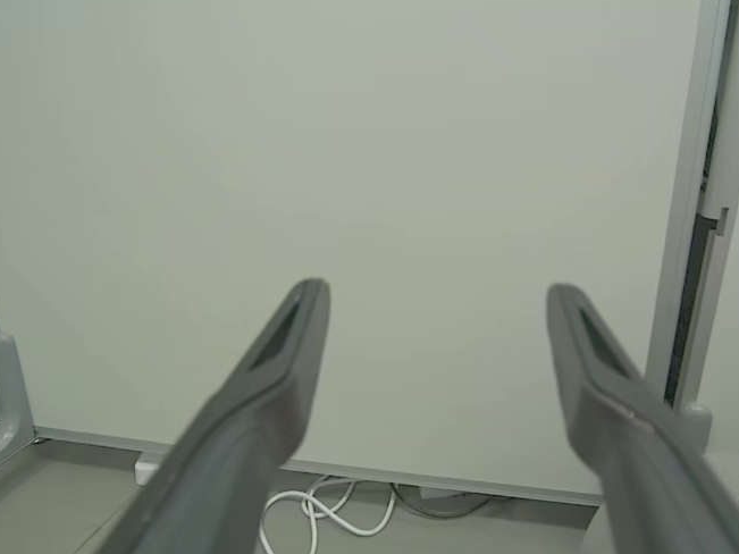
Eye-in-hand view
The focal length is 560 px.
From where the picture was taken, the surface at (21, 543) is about 0.844 m away.
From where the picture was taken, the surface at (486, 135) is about 0.653 m away.
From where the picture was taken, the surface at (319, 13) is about 0.661 m away.
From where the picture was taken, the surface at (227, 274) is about 0.805 m away.
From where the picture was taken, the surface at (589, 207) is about 0.647 m away.
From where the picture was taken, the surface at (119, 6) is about 0.723 m away.
